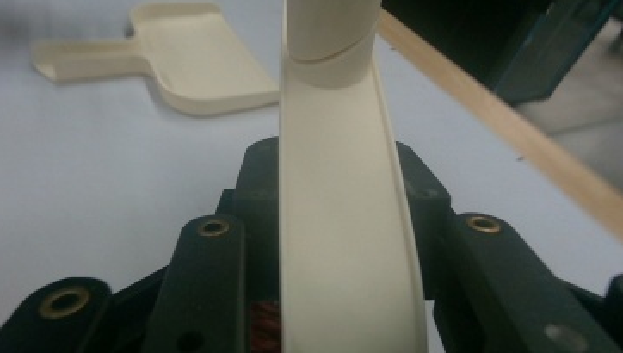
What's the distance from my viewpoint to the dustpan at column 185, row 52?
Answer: 13.8 inches
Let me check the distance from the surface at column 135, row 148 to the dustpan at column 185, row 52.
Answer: 5.4 inches
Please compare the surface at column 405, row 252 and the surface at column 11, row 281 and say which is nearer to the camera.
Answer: the surface at column 405, row 252
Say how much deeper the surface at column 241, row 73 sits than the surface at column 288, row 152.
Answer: 10.4 inches
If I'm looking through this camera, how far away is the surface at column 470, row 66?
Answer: 57.8 inches
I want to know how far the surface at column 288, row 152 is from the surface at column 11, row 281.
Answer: 7.1 inches
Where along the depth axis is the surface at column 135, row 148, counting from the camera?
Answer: 10.1 inches
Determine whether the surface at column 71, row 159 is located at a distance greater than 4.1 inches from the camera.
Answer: yes
